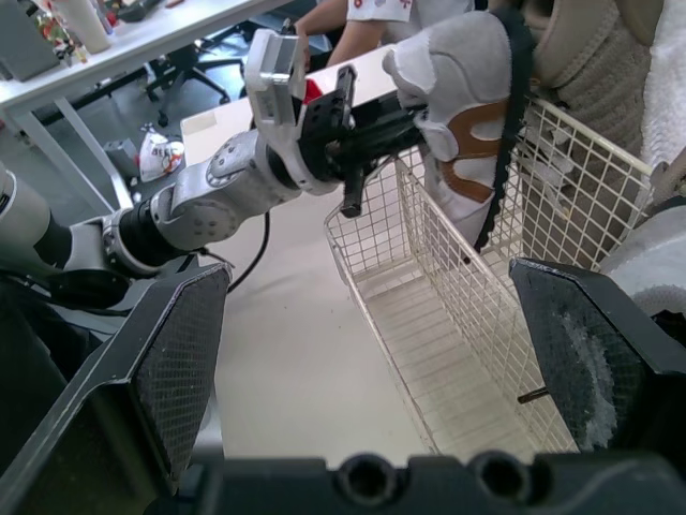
(1) how far the point at column 590, row 429 from the point at column 371, row 265
a. 23 cm
b. 10 cm
c. 15 cm
d. 36 cm
Solution: d.
(2) Tell me the distance from the viewpoint to the point at column 371, row 265.
a. 23 cm
b. 12 cm
c. 43 cm
d. 81 cm
Solution: c.
(3) Which is at less depth: the point at column 590, row 429 or the point at column 249, row 324?
a. the point at column 249, row 324
b. the point at column 590, row 429
Solution: b.
(4) Which lies at the greater depth: the point at column 242, row 362 or the point at column 464, row 131?
a. the point at column 242, row 362
b. the point at column 464, row 131
Solution: a.
(5) Which has the larger depth value, the point at column 339, row 296 or the point at column 580, row 363?
a. the point at column 580, row 363
b. the point at column 339, row 296
Solution: b.
(6) Measure the straight-line distance from the point at column 464, row 131 to the point at column 339, row 296.
a. 32 cm
b. 23 cm
Solution: b.
(7) Q: distance between the point at column 242, row 362 and the point at column 249, row 324?
a. 2 cm
b. 4 cm
Solution: b.
